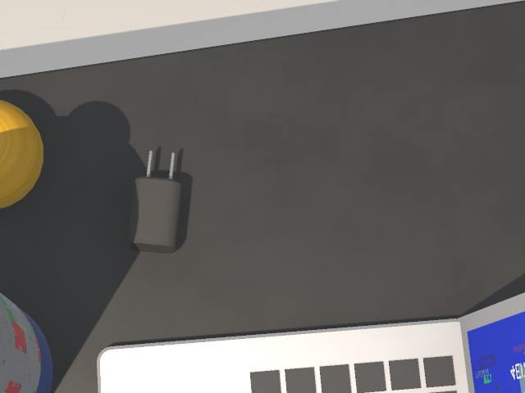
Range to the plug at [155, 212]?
25.1 inches

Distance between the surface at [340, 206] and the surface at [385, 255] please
1.5 inches

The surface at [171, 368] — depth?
24.8 inches

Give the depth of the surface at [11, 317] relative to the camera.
21.4 inches

